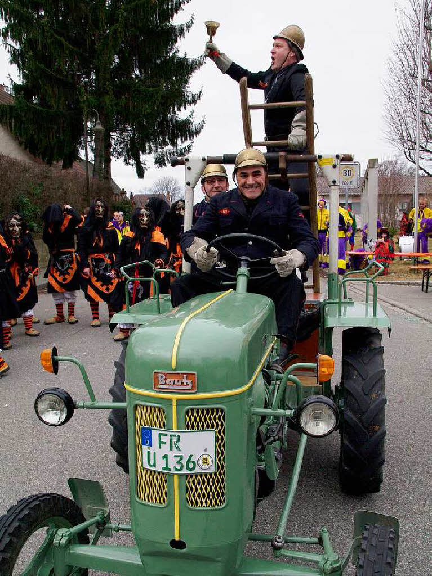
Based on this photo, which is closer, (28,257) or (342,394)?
(342,394)

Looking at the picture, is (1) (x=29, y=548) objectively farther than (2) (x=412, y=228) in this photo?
No

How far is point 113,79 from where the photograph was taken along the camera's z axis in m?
23.9

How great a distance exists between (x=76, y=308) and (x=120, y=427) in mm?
8589

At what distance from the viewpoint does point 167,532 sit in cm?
192

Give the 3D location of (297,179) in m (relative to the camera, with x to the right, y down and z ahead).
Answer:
(0.73, -0.97, 4.89)

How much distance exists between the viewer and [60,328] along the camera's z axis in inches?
357

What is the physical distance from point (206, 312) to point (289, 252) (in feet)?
3.42

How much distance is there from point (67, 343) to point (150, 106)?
57.2 ft

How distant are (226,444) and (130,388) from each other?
0.40m

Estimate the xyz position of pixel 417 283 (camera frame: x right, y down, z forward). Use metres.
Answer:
(5.08, -0.11, 13.75)

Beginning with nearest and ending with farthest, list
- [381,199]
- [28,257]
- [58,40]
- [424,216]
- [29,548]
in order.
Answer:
[29,548] < [28,257] < [424,216] < [58,40] < [381,199]

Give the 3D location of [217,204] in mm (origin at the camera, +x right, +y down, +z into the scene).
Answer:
(11, -561, 3666)

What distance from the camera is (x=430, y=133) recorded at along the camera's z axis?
22.0 metres

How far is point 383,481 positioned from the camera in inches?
142

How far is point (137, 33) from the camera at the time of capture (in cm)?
2323

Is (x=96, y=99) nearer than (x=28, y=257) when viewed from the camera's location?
No

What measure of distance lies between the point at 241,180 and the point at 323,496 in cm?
207

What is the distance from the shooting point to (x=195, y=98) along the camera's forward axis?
25.0m

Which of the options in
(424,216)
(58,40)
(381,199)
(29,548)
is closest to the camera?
(29,548)

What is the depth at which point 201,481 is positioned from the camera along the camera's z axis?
192cm

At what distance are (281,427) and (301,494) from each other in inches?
37.2

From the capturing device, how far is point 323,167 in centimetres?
420
